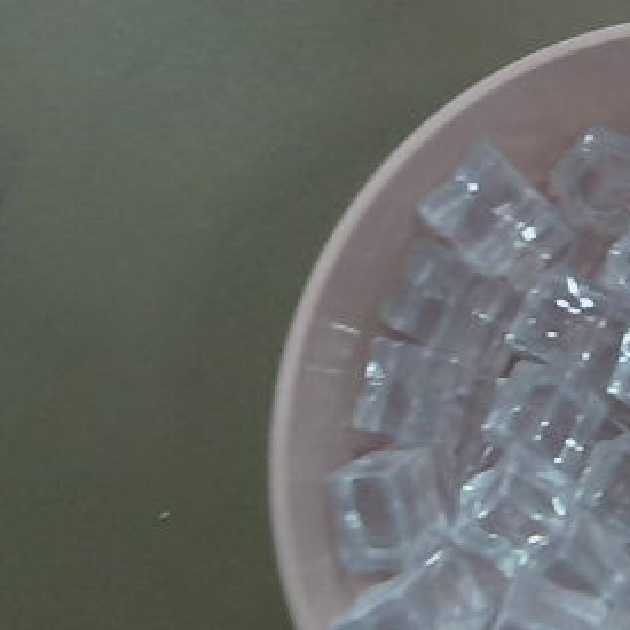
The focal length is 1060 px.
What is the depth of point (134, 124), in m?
0.344
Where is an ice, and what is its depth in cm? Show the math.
Position in the image: (388, 512)
Edge pixels: (378, 450), (398, 570)
Size in pixels = √((398 − 378)² + (570 − 450)²) = 122 px
Real size ≈ 2.8 cm
Depth = focal length × real size / size in pixels = 1060 × 2.8 / 122 = 24.3 cm
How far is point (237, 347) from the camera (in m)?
0.329
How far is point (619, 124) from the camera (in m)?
0.279
